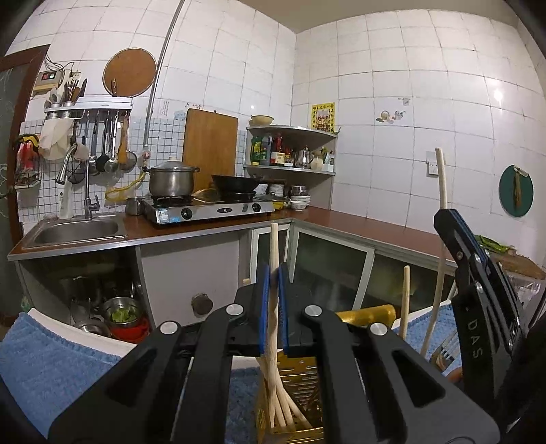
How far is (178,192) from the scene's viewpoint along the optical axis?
965mm

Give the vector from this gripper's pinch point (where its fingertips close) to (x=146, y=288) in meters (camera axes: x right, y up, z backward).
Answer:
(-0.555, -0.275, -0.640)

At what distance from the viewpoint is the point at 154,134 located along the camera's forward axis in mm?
1122

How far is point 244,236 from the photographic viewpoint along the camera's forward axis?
1.143m

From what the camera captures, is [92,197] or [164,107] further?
[164,107]

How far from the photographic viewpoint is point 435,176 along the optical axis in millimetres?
1126

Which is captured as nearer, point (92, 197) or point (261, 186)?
point (92, 197)

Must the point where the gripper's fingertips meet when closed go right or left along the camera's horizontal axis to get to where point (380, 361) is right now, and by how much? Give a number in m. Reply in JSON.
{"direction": "right", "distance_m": 0.035}

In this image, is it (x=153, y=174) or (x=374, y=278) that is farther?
(x=374, y=278)

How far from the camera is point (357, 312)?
0.166 m

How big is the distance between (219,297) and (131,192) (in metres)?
0.834

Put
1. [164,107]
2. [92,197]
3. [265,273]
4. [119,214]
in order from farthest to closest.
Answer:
[164,107]
[119,214]
[92,197]
[265,273]

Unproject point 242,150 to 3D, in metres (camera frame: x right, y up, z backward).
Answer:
(-0.248, 0.552, -1.664)

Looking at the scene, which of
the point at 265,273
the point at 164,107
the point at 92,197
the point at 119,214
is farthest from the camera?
the point at 164,107

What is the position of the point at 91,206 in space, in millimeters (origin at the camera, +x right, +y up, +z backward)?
(-979, 64, -824)

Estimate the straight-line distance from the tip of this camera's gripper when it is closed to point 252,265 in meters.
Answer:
1.073

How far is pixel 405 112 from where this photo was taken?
1207mm

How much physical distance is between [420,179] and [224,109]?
154.9cm

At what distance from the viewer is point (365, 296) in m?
1.036

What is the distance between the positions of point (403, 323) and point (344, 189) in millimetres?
1609

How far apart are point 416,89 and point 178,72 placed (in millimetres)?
1736

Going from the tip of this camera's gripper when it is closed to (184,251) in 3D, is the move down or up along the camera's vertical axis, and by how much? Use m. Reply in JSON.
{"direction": "down", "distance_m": 0.120}

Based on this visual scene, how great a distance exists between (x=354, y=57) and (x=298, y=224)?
1.587 m

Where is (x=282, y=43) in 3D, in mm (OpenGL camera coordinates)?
(95, 1832, -1657)

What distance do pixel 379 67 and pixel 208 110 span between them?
1438 millimetres

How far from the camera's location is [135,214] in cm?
102.8

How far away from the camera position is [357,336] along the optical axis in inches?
2.74
